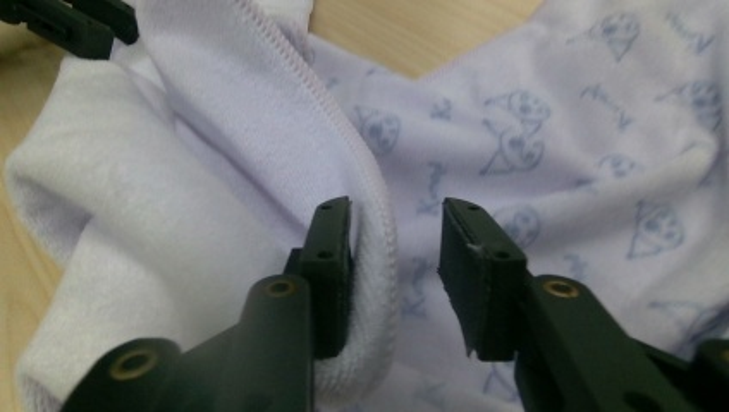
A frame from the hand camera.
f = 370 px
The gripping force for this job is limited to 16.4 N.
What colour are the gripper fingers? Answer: The gripper fingers are black.
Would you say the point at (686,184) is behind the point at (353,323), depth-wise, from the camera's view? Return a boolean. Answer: true
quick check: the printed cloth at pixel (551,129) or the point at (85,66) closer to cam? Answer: the printed cloth at pixel (551,129)
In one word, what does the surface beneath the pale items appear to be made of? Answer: Wood
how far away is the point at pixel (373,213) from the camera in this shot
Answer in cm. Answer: 10.6 cm
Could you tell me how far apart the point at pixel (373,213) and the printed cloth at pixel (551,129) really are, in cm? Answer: 11.0 cm
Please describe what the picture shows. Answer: Black gripper fingers are positioned over soft, pale fabric, part of which bears small blue drawings, lying on a light wood-toned surface.
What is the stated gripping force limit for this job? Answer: The gripping force limit is 16.4 N.
